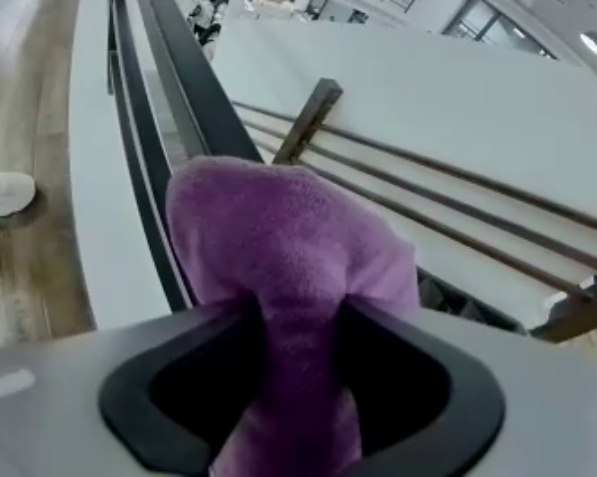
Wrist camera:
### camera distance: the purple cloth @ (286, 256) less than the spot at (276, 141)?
Yep.

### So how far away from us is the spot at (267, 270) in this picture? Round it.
9 centimeters.

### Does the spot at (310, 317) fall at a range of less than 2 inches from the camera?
Nope.

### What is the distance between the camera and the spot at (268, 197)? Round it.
9 centimeters.

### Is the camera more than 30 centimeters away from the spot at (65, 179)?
Yep.

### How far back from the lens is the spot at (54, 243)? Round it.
54 centimeters.

